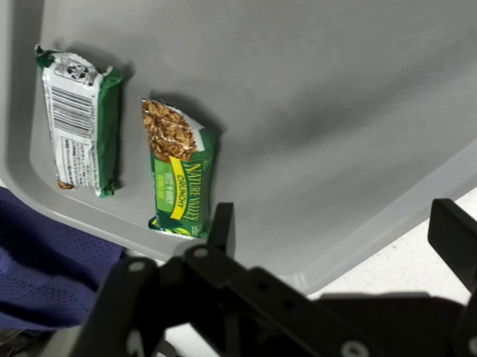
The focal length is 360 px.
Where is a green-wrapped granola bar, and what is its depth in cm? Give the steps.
Location: (182, 143)
Edge pixels: (152, 169), (212, 167)
Size in the image = sqrt((212 - 152)^2 + (169 - 167)^2) = 60 px
Real size ≈ 4.2 cm
Depth = focal length * real size / size in the image = 360 * 4.2 / 60 = 25.2 cm
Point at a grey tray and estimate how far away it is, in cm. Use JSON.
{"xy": [374, 99], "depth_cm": 22.2}
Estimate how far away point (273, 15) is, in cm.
19.5
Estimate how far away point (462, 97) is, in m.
0.215
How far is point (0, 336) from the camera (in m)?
0.486
